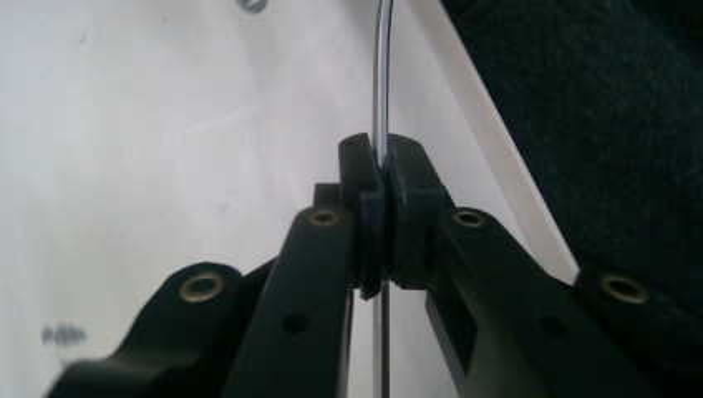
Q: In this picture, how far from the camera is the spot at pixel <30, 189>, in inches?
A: 6.8
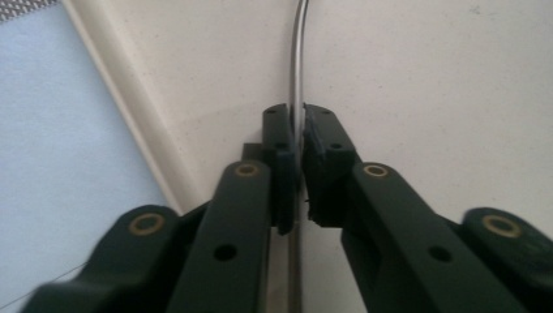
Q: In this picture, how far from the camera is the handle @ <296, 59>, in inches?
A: 4.4
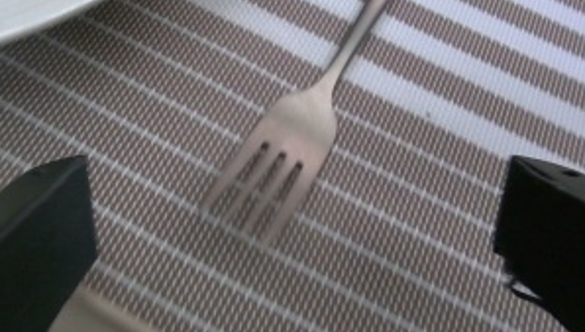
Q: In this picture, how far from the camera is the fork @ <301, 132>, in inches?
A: 5.2
